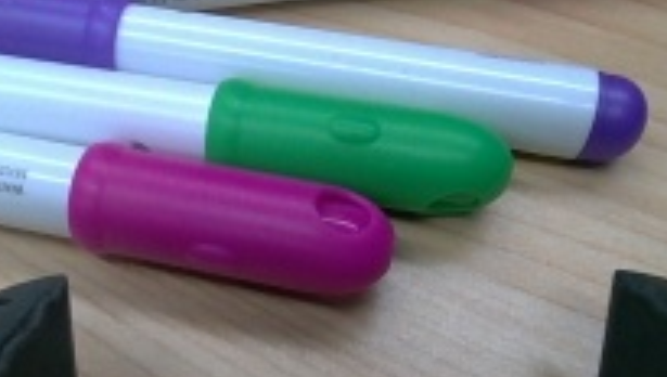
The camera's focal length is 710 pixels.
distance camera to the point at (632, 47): 15.1cm
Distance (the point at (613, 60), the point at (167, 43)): 8.8cm
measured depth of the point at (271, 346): 10.8cm
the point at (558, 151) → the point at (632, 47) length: 4.0cm
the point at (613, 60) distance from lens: 14.9cm
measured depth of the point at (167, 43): 12.0cm
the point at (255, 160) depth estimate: 11.0cm
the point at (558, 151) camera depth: 12.6cm
